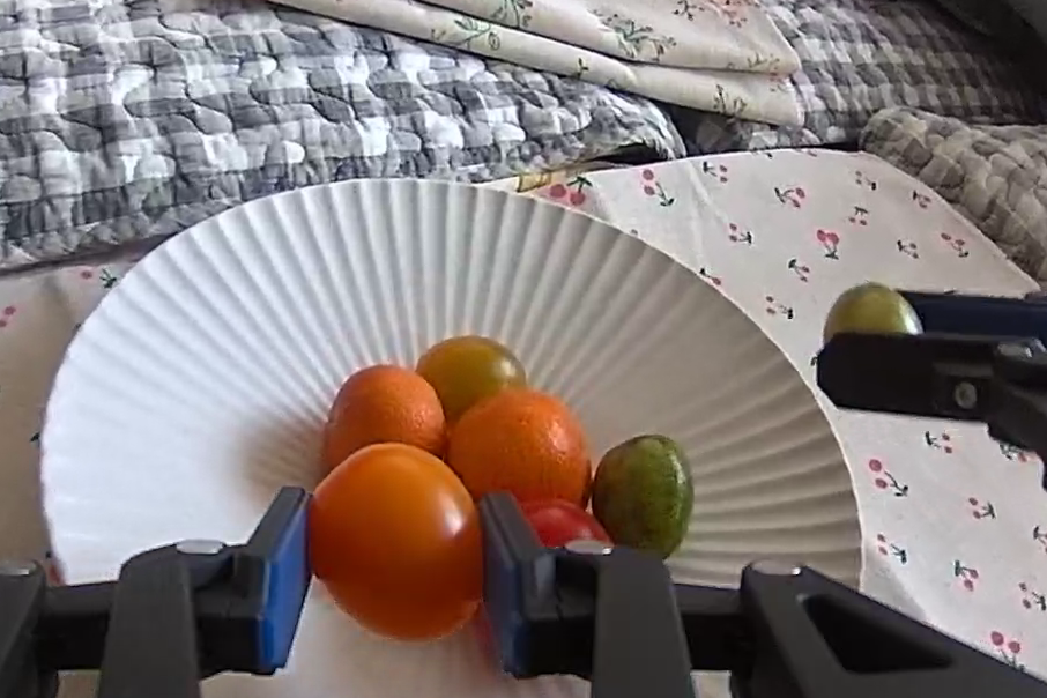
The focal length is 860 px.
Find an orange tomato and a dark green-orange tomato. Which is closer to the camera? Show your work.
Orange tomato: pixel (395, 540), depth ≈ 13.3 cm
Dark green-orange tomato: pixel (468, 370), depth ≈ 24.0 cm
Comparison: 13.3 < 24.0
Closer to the camera: orange tomato
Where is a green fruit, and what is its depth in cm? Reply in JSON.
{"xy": [643, 495], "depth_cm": 20.8}
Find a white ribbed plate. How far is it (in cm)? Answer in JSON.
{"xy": [593, 268], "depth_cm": 28.1}
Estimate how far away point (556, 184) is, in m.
0.346
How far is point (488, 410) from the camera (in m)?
0.218
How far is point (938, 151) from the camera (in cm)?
40.4
